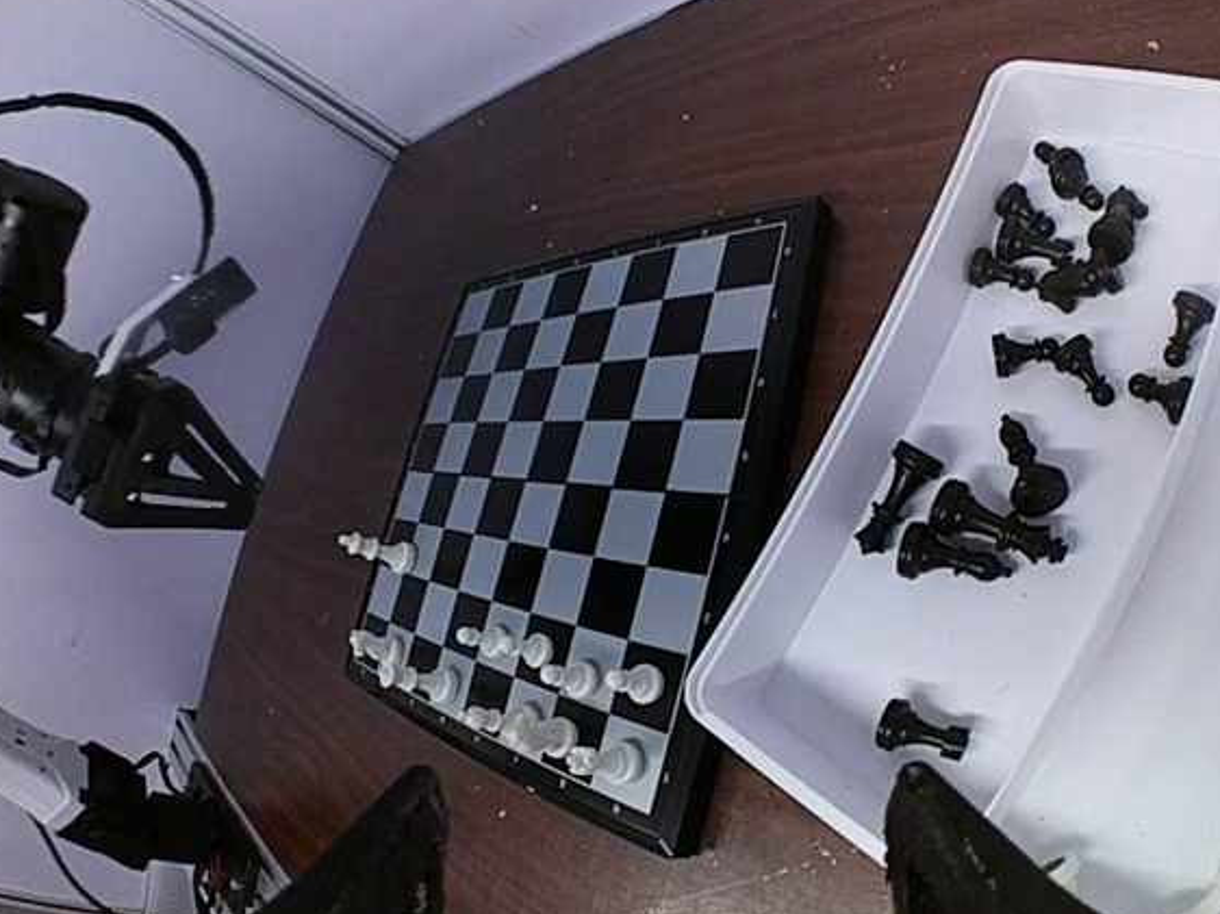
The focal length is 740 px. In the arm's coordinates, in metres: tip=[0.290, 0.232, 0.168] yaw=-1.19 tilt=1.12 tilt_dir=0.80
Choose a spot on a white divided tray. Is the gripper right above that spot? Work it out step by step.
White divided tray: pixel (1110, 676)
Spot straight below the gripper: (984, 788)
Offset right in the image ≈ 0.044 m
Offset up in the image ≈ 0.027 m
Image right, in the arm's axes = (cos(yaw), sin(yaw)) = (cos(-1.19), sin(-1.19)) = (0.372, -0.928)
Image up, in the arm's axes = (-sin(yaw), cos(yaw)) = (0.928, 0.372)
Move = offset right * image right + offset up * image up = 0.044 * (0.372, -0.928) + 0.027 * (0.928, 0.372) = (0.041, -0.031) m
Goal = tip + move = (0.290, 0.232) + (0.041, -0.031) = (0.331, 0.201) m
Length of the move = sqrt(0.041^2 + (-0.031)^2) = 0.051 m
Lined up (within 0.02 m)? 0.051 >= 0.02, so no
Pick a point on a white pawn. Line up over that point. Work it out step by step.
White pawn: pixel (641, 682)
Spot straight below the gripper: (984, 788)
Offset right in the image ≈ -0.120 m
Offset up in the image ≈ 0.053 m
Image right, in the arm's axes = (cos(yaw), sin(yaw)) = (cos(-1.19), sin(-1.19)) = (0.372, -0.928)
Image up, in the arm's axes = (-sin(yaw), cos(yaw)) = (0.928, 0.372)
Move = offset right * image right + offset up * image up = -0.120 * (0.372, -0.928) + 0.053 * (0.928, 0.372) = (0.005, 0.131) m
Goal = tip + move = (0.290, 0.232) + (0.005, 0.131) = (0.295, 0.363) m
Length of the move = sqrt(0.005^2 + 0.131^2) = 0.131 m
Lined up before moving (within 0.02 m)? 0.131 >= 0.02, so no
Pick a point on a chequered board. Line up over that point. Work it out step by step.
Chequered board: pixel (593, 485)
Spot straight below the gripper: (984, 788)
Offset right in the image ≈ -0.151 m
Offset up in the image ≈ 0.149 m
Image right, in the arm's axes = (cos(yaw), sin(yaw)) = (cos(-1.19), sin(-1.19)) = (0.372, -0.928)
Image up, in the arm's axes = (-sin(yaw), cos(yaw)) = (0.928, 0.372)
Move = offset right * image right + offset up * image up = -0.151 * (0.372, -0.928) + 0.149 * (0.928, 0.372) = (0.082, 0.196) m
Goal = tip + move = (0.290, 0.232) + (0.082, 0.196) = (0.372, 0.428) m
Length of the move = sqrt(0.082^2 + 0.196^2) = 0.212 m
Lined up before moving (within 0.02 m)? 0.212 >= 0.02, so no
